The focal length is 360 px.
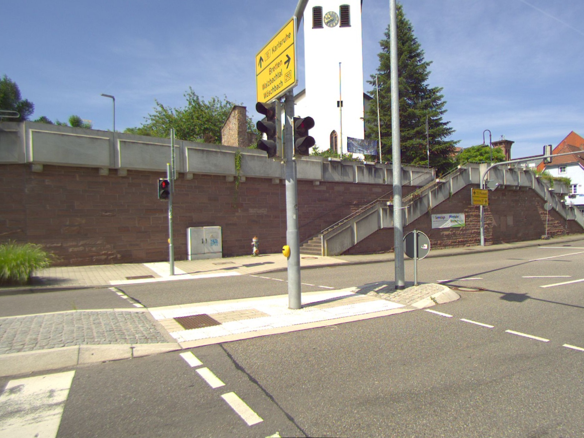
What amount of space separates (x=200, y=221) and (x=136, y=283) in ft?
20.8

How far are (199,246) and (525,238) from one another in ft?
81.6

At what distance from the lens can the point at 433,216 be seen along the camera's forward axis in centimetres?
2107

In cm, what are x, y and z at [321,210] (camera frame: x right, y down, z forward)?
(167, -46, 1988)

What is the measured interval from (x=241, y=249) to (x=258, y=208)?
2116 millimetres

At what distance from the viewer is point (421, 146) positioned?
1130 inches

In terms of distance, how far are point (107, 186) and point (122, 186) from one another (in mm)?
500

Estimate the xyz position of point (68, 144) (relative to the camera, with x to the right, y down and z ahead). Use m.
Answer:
(-7.49, -2.39, 12.47)

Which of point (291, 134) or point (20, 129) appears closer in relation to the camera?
point (291, 134)

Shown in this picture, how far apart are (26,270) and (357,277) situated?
27.3 feet

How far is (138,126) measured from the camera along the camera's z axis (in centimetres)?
1430

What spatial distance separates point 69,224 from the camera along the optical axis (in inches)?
504

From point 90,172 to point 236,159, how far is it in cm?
575

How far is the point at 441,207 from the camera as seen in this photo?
21.5m

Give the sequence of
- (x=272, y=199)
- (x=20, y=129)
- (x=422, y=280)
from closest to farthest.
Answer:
1. (x=422, y=280)
2. (x=20, y=129)
3. (x=272, y=199)

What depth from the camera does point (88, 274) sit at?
10916 millimetres

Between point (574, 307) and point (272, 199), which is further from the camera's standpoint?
point (272, 199)

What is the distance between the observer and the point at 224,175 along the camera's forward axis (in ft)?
53.9

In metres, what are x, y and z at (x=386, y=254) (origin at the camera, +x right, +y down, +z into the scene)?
(4.46, 1.60, 16.70)

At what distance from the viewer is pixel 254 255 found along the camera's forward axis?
1580 cm

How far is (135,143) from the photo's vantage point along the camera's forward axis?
1380 centimetres

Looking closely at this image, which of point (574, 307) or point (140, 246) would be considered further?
point (140, 246)

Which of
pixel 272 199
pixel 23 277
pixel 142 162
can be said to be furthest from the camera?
pixel 272 199
